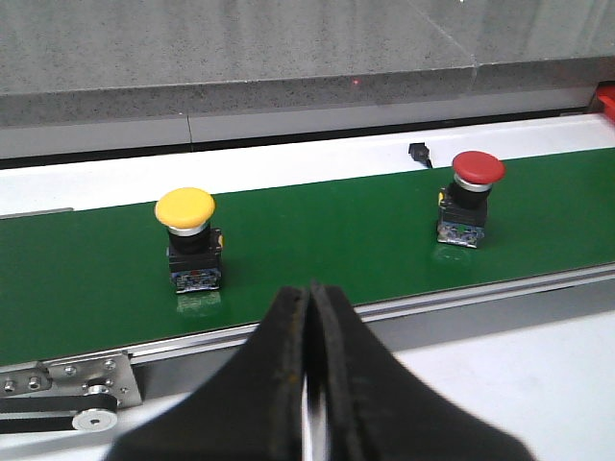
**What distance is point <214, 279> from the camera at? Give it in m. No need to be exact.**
about 0.34m

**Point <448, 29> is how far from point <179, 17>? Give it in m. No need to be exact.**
about 0.40m

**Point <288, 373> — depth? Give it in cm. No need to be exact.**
about 8cm

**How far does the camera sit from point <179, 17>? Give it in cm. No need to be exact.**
about 70cm

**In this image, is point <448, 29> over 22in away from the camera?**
yes

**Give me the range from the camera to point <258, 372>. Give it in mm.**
about 76mm

